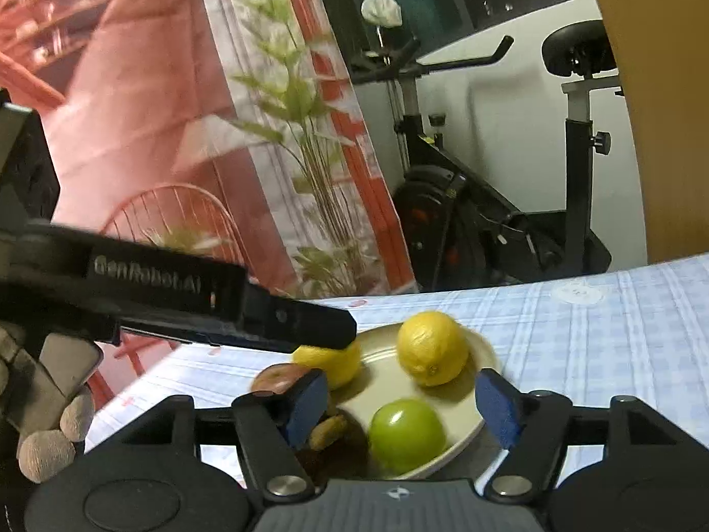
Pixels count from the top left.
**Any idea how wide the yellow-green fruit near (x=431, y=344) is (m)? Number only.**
0.050

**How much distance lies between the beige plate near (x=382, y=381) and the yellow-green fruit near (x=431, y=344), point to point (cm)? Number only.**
7.3

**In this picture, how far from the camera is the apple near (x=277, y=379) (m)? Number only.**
0.256

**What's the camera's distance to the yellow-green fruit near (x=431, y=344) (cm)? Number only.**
26.5

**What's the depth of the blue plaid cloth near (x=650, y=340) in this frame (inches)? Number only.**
9.7

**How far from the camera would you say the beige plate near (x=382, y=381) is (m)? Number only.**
0.314

